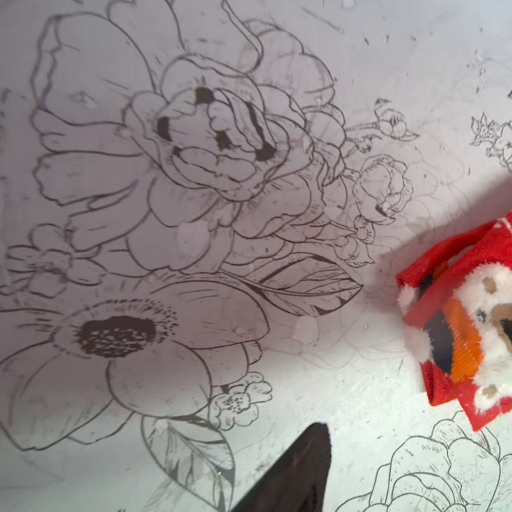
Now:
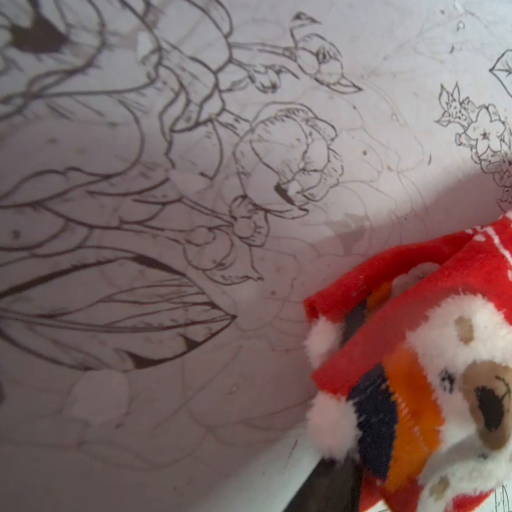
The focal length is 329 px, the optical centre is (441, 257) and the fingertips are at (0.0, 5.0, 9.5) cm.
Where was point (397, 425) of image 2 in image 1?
[454, 343]
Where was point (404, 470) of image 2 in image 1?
[462, 371]
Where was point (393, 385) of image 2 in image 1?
[448, 320]
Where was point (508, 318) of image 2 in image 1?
out of view
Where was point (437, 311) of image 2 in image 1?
[471, 275]
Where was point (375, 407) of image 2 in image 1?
[439, 333]
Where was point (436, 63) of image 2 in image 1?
[467, 103]
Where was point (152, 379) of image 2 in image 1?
[327, 321]
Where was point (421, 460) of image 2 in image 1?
[472, 366]
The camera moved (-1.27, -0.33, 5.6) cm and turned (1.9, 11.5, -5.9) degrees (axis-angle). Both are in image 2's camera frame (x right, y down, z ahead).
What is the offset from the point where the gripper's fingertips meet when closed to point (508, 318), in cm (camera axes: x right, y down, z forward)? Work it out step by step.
Match in image 1: out of view, so can't triangulate
Depth ≈ 10.3 cm
Right of the camera = (x - centre x) · depth / focal length = (508 - 441) · 10.3 / 329 = 2.1 cm
Down from the camera = (y - centre y) · depth / focal length = (318 - 257) · 10.3 / 329 = 1.9 cm
From the fingertips = (right, down, depth) - fingertips = (2.1, 1.9, 10.3) - (0.0, 5.0, 9.5) = (2.1, -3.1, 0.8) cm
Is that point where the fingertips would close? no
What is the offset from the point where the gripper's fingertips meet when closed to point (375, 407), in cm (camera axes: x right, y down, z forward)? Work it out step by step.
Match in image 1: (439, 333)
Lens distortion: small
With the camera's turn undone = (439, 333) rotated by (-1.9, -11.5, 5.9) degrees = (363, 342)
Parallax in y = 342 - 407 = -65 px
Pixels from centre = 342 - 257 = 85 px
Depth = (focal length · move down - pixels from centre · move ahead) / parallax = (329 · (-0.33) - 85 · 5.6) / (-65) = (-108.57 - 476) / (-65) = -584.57 / (-65) = 9.0 cm
Right of the camera ≈ -1.8 cm
Down from the camera ≈ 3.8 cm
From the fingertips = (right, down, depth) - fingertips = (-1.8, 3.8, 9.0) - (0.0, 5.0, 9.5) = (-1.8, -1.2, -0.5) cm
Is that point where the fingertips would close? maybe
